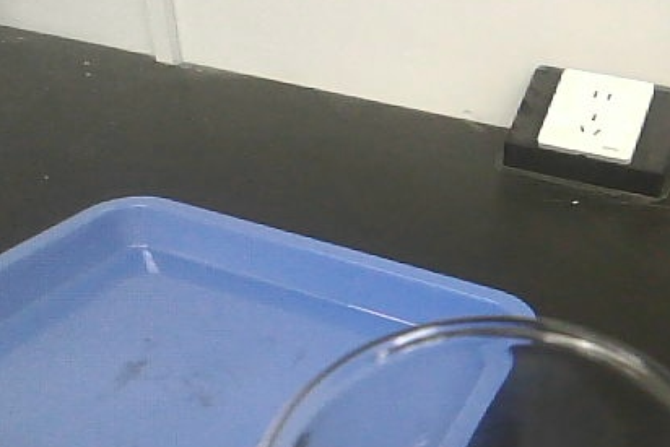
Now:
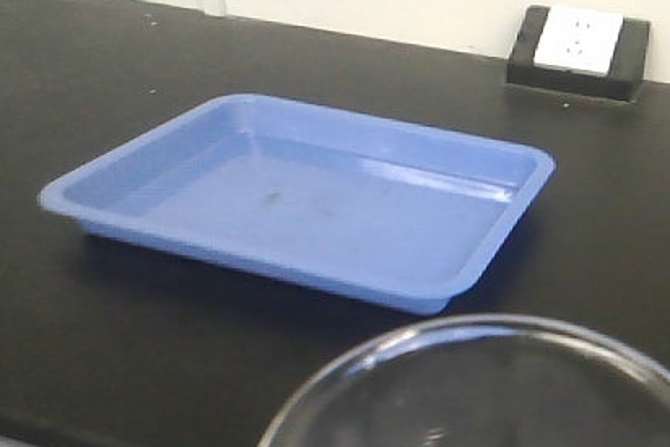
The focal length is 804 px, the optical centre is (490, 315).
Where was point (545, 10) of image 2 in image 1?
[556, 73]
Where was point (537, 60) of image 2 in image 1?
[542, 141]
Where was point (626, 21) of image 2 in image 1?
[659, 92]
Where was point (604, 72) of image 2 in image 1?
[626, 159]
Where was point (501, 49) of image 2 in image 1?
[503, 118]
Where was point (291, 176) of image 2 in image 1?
[176, 326]
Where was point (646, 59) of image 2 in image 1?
out of view
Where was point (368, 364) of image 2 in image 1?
moved
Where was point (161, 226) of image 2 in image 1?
out of view
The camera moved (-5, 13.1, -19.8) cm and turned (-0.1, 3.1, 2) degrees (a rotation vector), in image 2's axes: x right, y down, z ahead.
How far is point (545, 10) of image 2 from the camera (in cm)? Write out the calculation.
In image 1: (556, 73)
Lens distortion: small
Corrected for the turn = (556, 73) rotated by (0.1, -3.1, -2) degrees = (504, 71)
Disparity in y = 71 - 10 = 61 px
Pixels from centre = 71 - 315 = -244 px
Depth = (focal length · move down - pixels from centre · move ahead) / disparity = (804 · 13.1 - (-244) · (-19.8)) / 61 = (10532.4 - 4831.2) / 61 = 5701.2 / 61 = 93.5 cm
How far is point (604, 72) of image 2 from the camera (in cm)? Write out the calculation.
In image 1: (626, 159)
Lens distortion: small
Corrected for the turn = (626, 159) rotated by (0.1, -3.1, -2) degrees = (576, 155)
Disparity in y = 155 - 72 = 83 px
Pixels from centre = 155 - 315 = -160 px
Depth = (focal length · move down - pixels from centre · move ahead) / disparity = (804 · 13.1 - (-160) · (-19.8)) / 83 = (10532.4 - 3168) / 83 = 7364.4 / 83 = 88.7 cm
